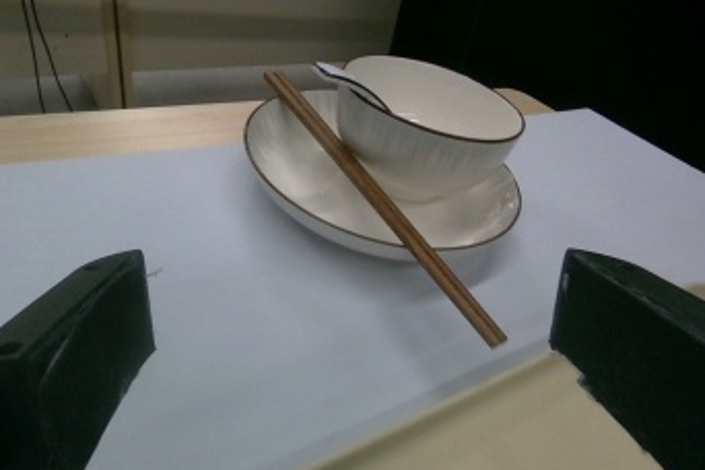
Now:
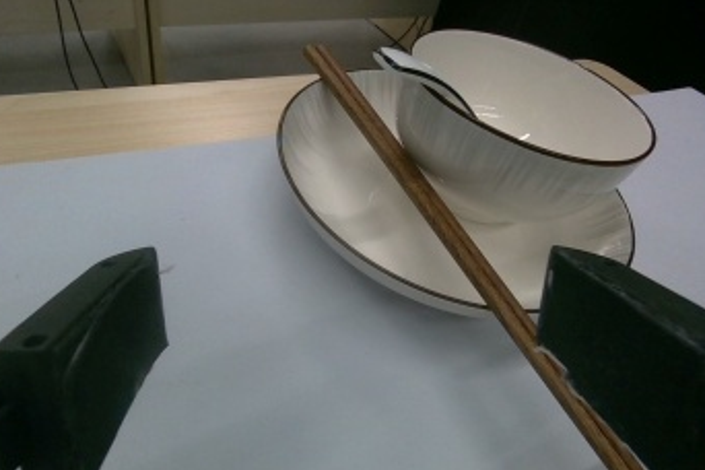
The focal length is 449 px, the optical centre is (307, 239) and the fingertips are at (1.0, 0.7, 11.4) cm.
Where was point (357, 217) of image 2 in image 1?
[312, 198]
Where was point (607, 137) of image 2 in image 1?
[486, 123]
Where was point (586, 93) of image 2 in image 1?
[471, 95]
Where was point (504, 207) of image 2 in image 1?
[417, 181]
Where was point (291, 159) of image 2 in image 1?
[257, 155]
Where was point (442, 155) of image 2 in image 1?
[368, 143]
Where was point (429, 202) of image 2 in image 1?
[361, 178]
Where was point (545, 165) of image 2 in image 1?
[439, 144]
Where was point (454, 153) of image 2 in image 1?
[376, 140]
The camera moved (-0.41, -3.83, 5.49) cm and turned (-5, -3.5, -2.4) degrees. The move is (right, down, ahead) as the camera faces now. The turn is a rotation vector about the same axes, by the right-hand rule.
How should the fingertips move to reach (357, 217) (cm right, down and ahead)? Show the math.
In image 1: (312, 198)
Lens distortion: small
Without the rotation = (312, 198) rotated by (5, 3.5, 2.4) degrees = (342, 159)
Parallax in y = 159 - 217 = -58 px
Pixels from centre = 159 - 239 = -80 px
Depth = (focal length · move down - pixels from centre · move ahead) / parallax = (449 · (-3.83) - (-80) · 5.49) / (-58) = (-1719.67 - (-439.2)) / (-58) = -1280.47 / (-58) = 22.1 cm
Right of the camera = (x - centre x) · depth / focal length = (357 - 307) · 22.1 / 449 = 2.5 cm
Down from the camera = (y - centre y) · depth / focal length = (217 - 239) · 22.1 / 449 = -1.1 cm
From the fingertips = (right, down, depth) - fingertips = (2.5, -1.1, 22.1) - (1.0, 0.7, 11.4) = (1.5, -1.8, 10.7) cm
Would closing now pinch that exact spot? no
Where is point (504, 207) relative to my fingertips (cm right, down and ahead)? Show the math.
In image 1: (417, 181)
Lens distortion: small
Without the rotation = (417, 181) rotated by (5, 3.5, 2.4) degrees = (452, 145)
Parallax in y = 145 - 207 = -62 px
Pixels from centre = 145 - 239 = -94 px
Depth = (focal length · move down - pixels from centre · move ahead) / parallax = (449 · (-3.83) - (-94) · 5.49) / (-62) = (-1719.67 - (-516.06)) / (-62) = -1203.61 / (-62) = 19.4 cm
Right of the camera = (x - centre x) · depth / focal length = (504 - 307) · 19.4 / 449 = 8.5 cm
Down from the camera = (y - centre y) · depth / focal length = (207 - 239) · 19.4 / 449 = -1.4 cm
From the fingertips = (right, down, depth) - fingertips = (8.5, -1.4, 19.4) - (1.0, 0.7, 11.4) = (7.5, -2.1, 8.0) cm
Would closing now pinch that exact spot? no
